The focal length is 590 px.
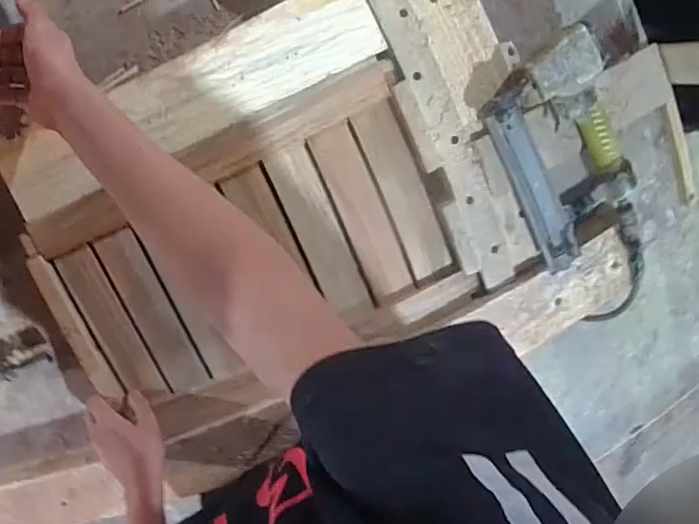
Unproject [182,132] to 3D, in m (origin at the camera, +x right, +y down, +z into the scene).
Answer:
(-0.168, -0.131, 0.567)

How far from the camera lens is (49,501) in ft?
2.178

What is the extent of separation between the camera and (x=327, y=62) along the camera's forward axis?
57.4 centimetres

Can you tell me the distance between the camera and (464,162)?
0.635 metres

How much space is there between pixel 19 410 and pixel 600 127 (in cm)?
79.3

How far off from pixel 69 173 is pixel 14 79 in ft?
0.410

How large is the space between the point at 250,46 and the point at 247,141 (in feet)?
0.319

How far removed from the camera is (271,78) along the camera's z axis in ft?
1.865

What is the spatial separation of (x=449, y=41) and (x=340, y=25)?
0.401 ft

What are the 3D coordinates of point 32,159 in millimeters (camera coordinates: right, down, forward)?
(-327, -102, 540)

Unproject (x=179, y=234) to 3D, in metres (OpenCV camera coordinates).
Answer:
(-0.113, -0.018, 0.382)

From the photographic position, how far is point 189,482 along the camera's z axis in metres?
0.688

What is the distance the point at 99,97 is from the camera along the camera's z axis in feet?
1.328

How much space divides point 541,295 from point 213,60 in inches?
18.37

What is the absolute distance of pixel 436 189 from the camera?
0.644 meters

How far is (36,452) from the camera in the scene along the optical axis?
2.270 feet

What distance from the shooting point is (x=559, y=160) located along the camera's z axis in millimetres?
676

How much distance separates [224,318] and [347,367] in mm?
103
